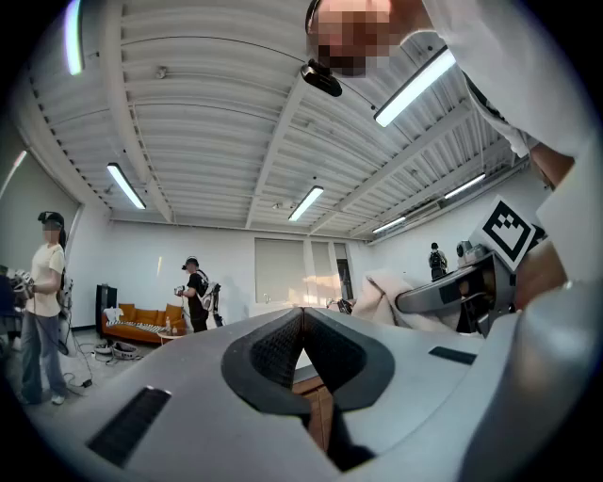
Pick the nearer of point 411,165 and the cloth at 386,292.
the cloth at 386,292
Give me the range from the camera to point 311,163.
218cm
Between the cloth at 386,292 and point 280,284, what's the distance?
397cm
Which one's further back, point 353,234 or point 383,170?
point 353,234
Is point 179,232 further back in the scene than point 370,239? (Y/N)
N
